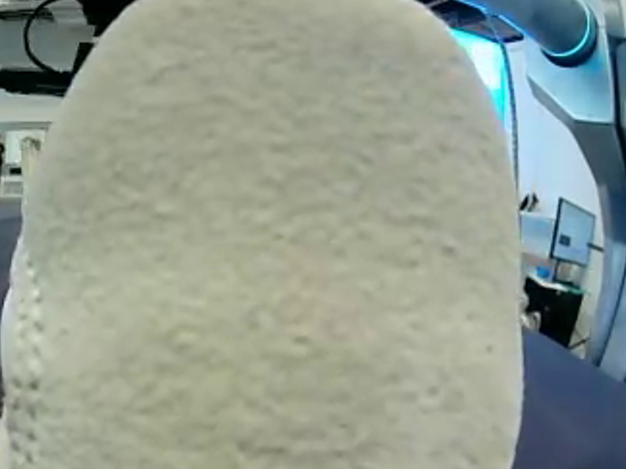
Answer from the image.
What's the difference between how far the spot at (x=530, y=188) is and how far the spot at (x=418, y=390) is from the camera?
[A] 291.7 centimeters
[B] 160.9 centimeters
[A]

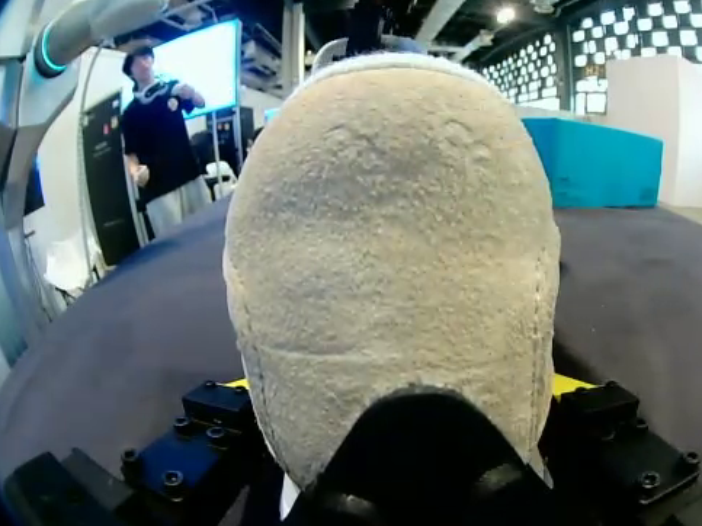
What's the difference between how far the spot at (x=548, y=167) is and how far the spot at (x=666, y=363) is from the camera?
[A] 44.9 centimeters
[B] 16.3 centimeters
[C] 27.1 centimeters
[D] 74.5 centimeters
[C]

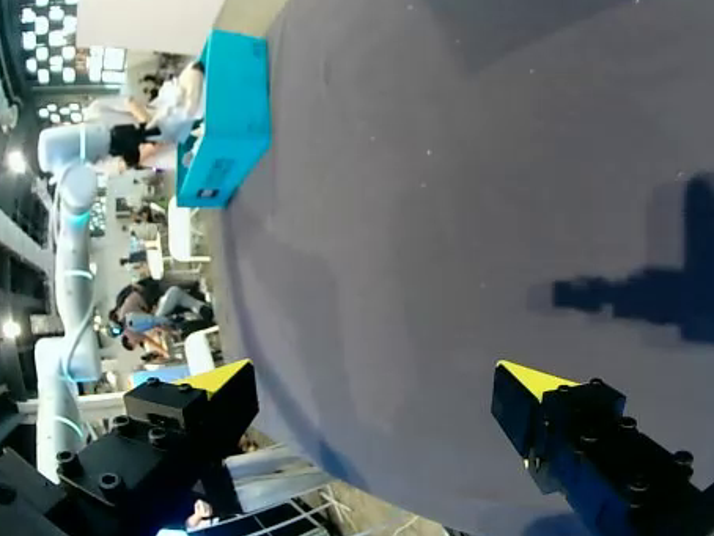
What's the difference between how far the spot at (x=129, y=43) is and how far the spot at (x=277, y=256) is from the camera?
[A] 342.8 centimeters
[B] 675.8 centimeters
[C] 88.2 centimeters
[D] 173.9 centimeters
[A]

